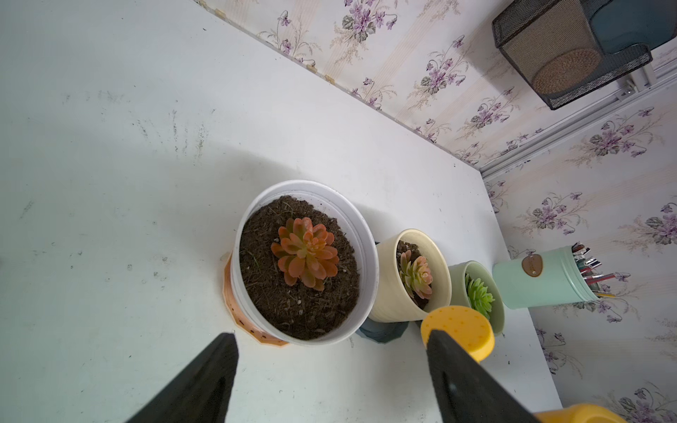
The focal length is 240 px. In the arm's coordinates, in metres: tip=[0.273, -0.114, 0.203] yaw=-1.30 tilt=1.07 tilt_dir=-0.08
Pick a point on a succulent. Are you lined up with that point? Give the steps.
Succulent: pixel (309, 260)
Going straight down, the gripper lands at: (230, 346)
Offset right in the picture ≈ 0.030 m
Offset up in the picture ≈ 0.059 m
Picture right, in the arm's axes = (cos(yaw), sin(yaw)) = (cos(-1.30), sin(-1.30)) = (0.267, -0.964)
Picture up, in the arm's axes = (-sin(yaw), cos(yaw)) = (0.964, 0.267)
Move = offset right × picture right + offset up × picture up = 0.030 × (0.267, -0.964) + 0.059 × (0.964, 0.267) = (0.065, -0.013) m
Goal = tip + move = (0.273, -0.114) + (0.065, -0.013) = (0.338, -0.127) m
Distance to move = √(0.065² + (-0.013)²) = 0.066 m
Lined up (within 0.02 m)? 0.066 ≥ 0.02, so no
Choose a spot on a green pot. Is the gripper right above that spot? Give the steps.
Green pot: pixel (471, 268)
Going straight down, the gripper lands at: (230, 346)
Offset right in the picture ≈ 0.328 m
Offset up in the picture ≈ 0.103 m
Picture right, in the arm's axes = (cos(yaw), sin(yaw)) = (cos(-1.30), sin(-1.30)) = (0.267, -0.964)
Picture up, in the arm's axes = (-sin(yaw), cos(yaw)) = (0.964, 0.267)
Move = offset right × picture right + offset up × picture up = 0.328 × (0.267, -0.964) + 0.103 × (0.964, 0.267) = (0.187, -0.289) m
Goal = tip + move = (0.273, -0.114) + (0.187, -0.289) = (0.460, -0.403) m
Distance to move = √(0.187² + (-0.289)²) = 0.344 m
Lined up (within 0.02 m)? 0.344 ≥ 0.02, so no
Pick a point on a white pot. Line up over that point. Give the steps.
White pot: pixel (396, 307)
Going straight down, the gripper lands at: (230, 346)
Offset right in the picture ≈ 0.162 m
Offset up in the picture ≈ 0.037 m
Picture right, in the arm's axes = (cos(yaw), sin(yaw)) = (cos(-1.30), sin(-1.30)) = (0.267, -0.964)
Picture up, in the arm's axes = (-sin(yaw), cos(yaw)) = (0.964, 0.267)
Move = offset right × picture right + offset up × picture up = 0.162 × (0.267, -0.964) + 0.037 × (0.964, 0.267) = (0.079, -0.146) m
Goal = tip + move = (0.273, -0.114) + (0.079, -0.146) = (0.352, -0.260) m
Distance to move = √(0.079² + (-0.146)²) = 0.166 m
Lined up to begin with (within 0.02 m)? 0.166 ≥ 0.02, so no
